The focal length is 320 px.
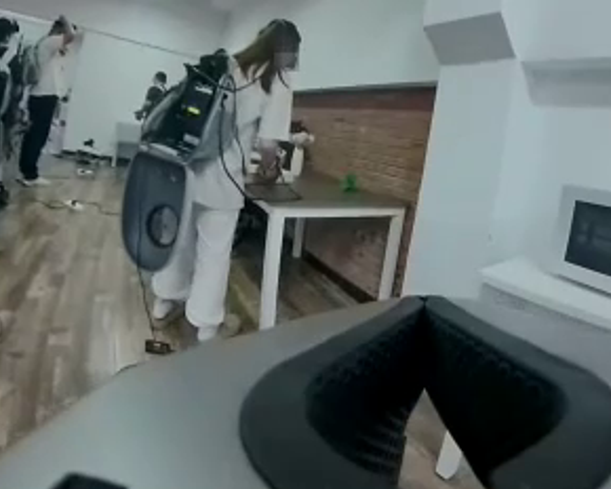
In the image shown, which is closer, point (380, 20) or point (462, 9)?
point (462, 9)

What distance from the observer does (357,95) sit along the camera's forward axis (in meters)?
2.11

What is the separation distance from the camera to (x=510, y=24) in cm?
80.5

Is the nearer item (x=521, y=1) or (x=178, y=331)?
(x=521, y=1)

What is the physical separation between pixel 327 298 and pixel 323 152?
1.14 m

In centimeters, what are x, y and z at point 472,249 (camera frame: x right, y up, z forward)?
(65.6, -5.0, 118.2)

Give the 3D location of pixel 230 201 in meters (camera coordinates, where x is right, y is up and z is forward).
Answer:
(-0.324, 0.176, 1.431)

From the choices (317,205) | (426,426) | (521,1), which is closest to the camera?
(521,1)

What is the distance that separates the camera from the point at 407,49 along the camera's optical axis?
149.1 centimetres

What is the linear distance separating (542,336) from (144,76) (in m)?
6.27

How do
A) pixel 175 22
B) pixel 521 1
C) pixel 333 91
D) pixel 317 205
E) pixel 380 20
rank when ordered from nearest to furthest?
1. pixel 521 1
2. pixel 317 205
3. pixel 380 20
4. pixel 333 91
5. pixel 175 22

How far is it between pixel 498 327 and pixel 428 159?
1.41 meters

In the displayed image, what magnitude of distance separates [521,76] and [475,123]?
277 mm

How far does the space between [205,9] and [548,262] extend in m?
6.34

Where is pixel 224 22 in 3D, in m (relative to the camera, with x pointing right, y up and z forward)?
(-1.731, 3.803, 5.038)

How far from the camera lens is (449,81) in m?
1.18

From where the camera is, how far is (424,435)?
1.16m

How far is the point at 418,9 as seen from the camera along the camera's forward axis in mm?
1387

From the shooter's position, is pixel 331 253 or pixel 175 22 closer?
pixel 331 253

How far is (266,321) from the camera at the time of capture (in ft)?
5.18

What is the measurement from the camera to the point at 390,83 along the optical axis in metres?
1.65

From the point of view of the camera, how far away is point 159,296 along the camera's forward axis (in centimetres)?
179.4

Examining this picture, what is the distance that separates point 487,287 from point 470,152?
0.66 metres
